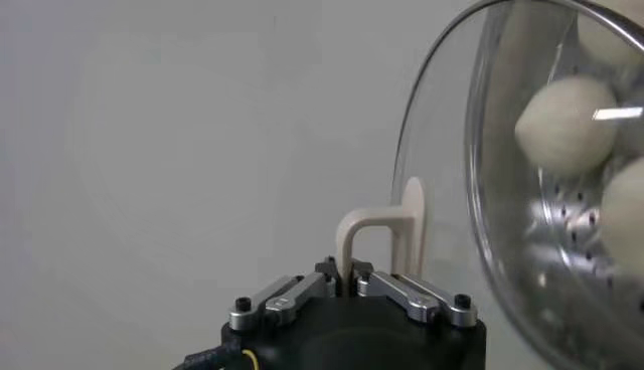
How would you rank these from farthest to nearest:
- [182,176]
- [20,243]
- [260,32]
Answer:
[20,243] > [182,176] > [260,32]

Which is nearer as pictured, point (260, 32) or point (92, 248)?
point (260, 32)

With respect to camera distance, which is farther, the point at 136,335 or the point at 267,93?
the point at 136,335

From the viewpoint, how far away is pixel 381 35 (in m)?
0.500

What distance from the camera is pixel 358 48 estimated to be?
0.504 metres

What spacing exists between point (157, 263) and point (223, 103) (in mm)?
303

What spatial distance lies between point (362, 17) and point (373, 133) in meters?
0.174

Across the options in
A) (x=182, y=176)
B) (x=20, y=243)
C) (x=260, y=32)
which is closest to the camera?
(x=260, y=32)

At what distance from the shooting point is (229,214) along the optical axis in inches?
21.75

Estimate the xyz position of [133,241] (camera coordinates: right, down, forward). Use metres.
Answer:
(-0.335, 0.094, 0.573)

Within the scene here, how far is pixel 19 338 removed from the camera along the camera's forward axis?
623 mm

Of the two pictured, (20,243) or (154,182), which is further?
(20,243)

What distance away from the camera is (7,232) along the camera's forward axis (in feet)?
1.963

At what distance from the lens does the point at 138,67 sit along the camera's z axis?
20.88 inches

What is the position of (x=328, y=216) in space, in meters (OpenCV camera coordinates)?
(0.006, 0.047, 0.542)

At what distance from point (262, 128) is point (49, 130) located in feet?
1.227

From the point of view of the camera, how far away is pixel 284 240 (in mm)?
552

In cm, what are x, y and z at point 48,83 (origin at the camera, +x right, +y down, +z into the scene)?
(-46.7, -17.6, 55.2)

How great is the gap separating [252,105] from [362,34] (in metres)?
0.202

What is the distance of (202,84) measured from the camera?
1.728 ft

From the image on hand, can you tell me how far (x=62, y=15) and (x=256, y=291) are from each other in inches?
21.85

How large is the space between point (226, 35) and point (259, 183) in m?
0.236

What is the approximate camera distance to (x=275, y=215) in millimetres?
547
